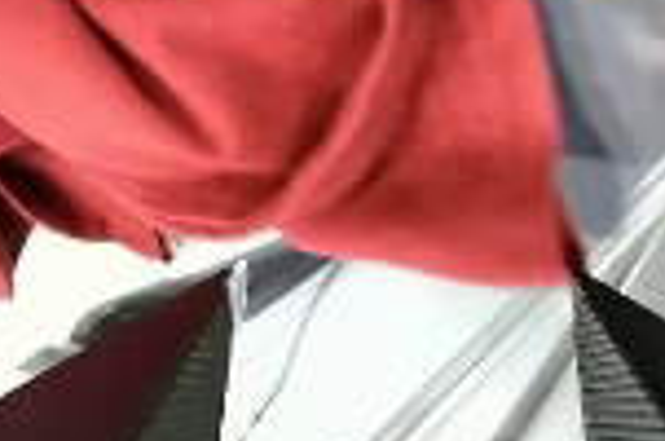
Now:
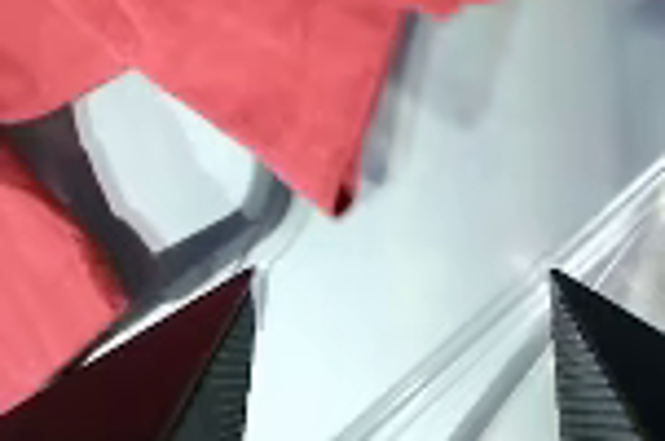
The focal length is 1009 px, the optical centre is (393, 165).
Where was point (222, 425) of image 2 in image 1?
on the gripper
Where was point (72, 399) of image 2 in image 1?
on the gripper
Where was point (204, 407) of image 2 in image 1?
on the gripper
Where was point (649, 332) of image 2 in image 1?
on the gripper
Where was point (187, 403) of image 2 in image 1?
on the gripper
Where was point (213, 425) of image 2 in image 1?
on the gripper
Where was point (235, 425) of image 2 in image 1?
on the gripper
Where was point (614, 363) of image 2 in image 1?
on the gripper
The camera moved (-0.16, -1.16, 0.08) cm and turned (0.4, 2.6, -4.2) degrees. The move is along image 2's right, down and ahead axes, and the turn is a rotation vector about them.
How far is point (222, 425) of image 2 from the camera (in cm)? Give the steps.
Match in image 1: it moves with the camera, so can't triangulate
Estimated depth ≈ 17.0 cm
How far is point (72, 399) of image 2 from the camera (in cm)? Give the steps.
Match in image 1: it moves with the camera, so can't triangulate
Estimated depth ≈ 13.6 cm
